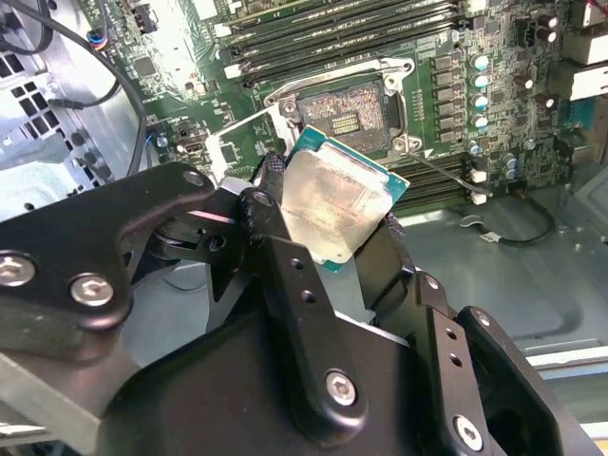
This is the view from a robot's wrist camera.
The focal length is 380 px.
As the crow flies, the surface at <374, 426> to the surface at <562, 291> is 8.3 inches.
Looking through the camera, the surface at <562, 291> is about 8.7 inches away.
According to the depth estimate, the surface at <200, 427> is 2.1 inches from the camera.
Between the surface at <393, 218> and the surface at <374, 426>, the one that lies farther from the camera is the surface at <393, 218>.
